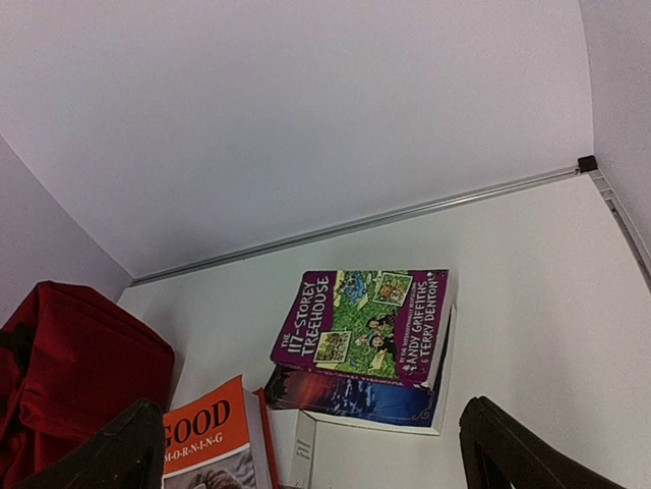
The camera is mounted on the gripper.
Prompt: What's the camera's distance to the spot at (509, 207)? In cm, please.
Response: 44.9

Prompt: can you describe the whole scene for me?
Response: a few books sit on a white surface, with a purple one called the 117-storey treehouse stacked on top of a dark blue one. near the bottom there's an orange book with 'good morning' on its cover, and a red fabric item is on the left. two black gripper fingers poke in at the bottom, and plain pale walls surround the surface.

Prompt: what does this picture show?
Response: it shows a gripper's view of some books and a red fabric item on a white surface with plain walls around it.

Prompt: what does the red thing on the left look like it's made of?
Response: it looks like it's made of fabric.

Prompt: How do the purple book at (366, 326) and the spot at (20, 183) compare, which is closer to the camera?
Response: purple book at (366, 326)

